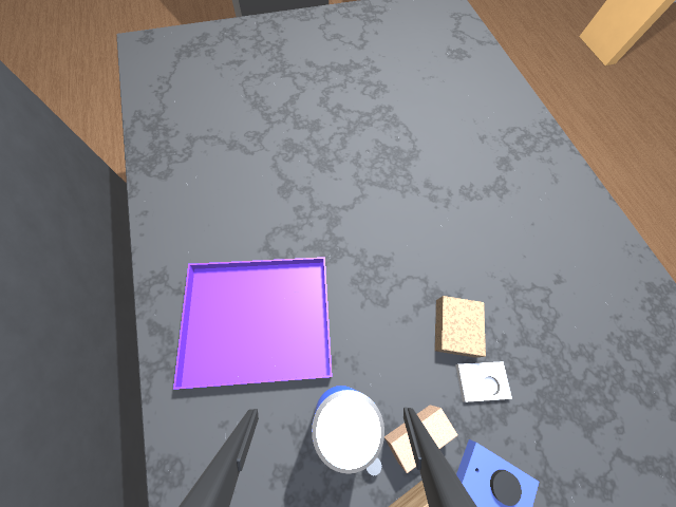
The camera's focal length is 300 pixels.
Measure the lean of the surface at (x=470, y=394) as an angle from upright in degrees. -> 89 deg
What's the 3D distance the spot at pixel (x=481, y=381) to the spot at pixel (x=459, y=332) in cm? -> 7 cm
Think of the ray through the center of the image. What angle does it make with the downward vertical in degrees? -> 22 deg
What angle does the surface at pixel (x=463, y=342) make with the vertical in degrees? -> 90 deg
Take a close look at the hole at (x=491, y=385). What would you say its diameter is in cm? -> 2 cm
